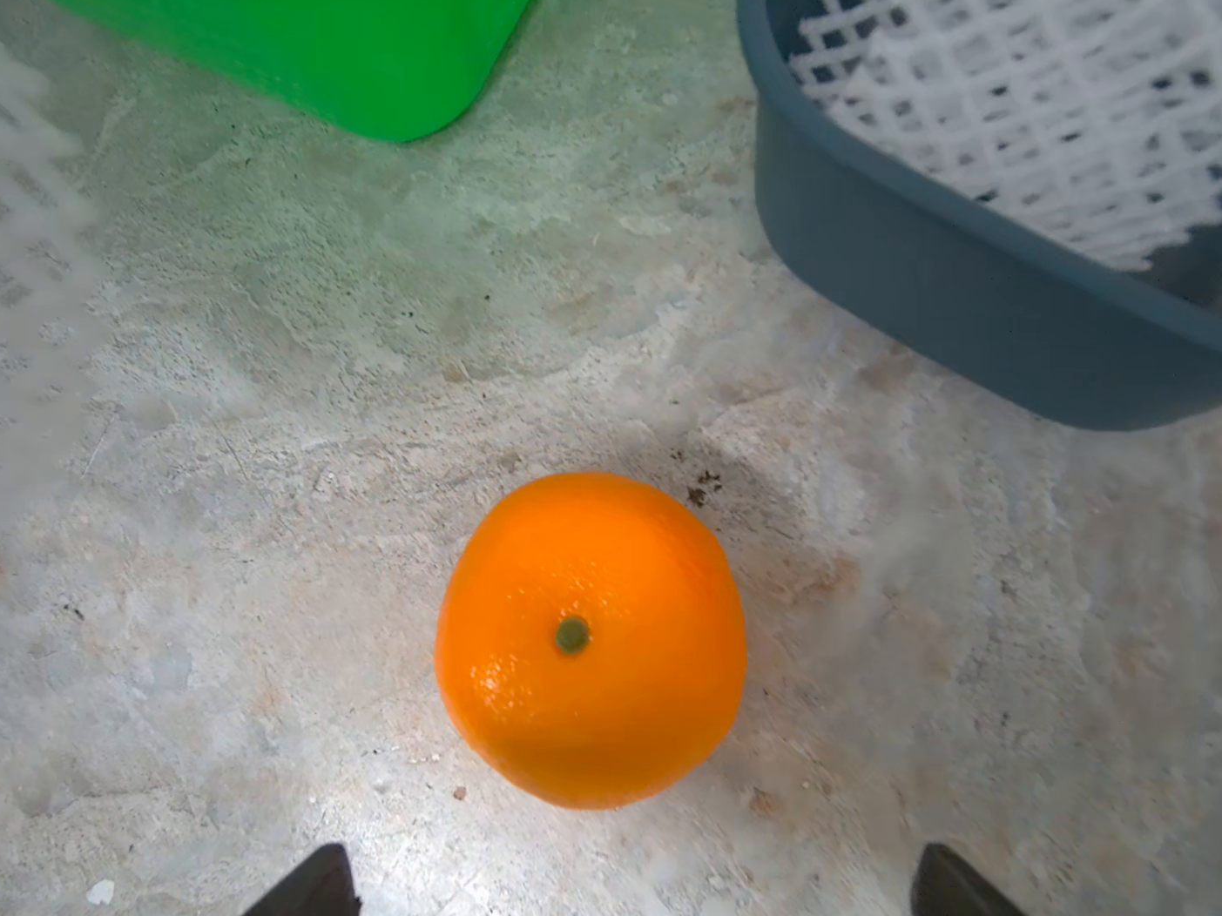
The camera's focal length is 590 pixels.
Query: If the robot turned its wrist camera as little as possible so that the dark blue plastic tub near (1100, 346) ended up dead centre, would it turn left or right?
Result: Right
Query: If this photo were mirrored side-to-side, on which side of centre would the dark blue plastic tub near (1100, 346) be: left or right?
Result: Left
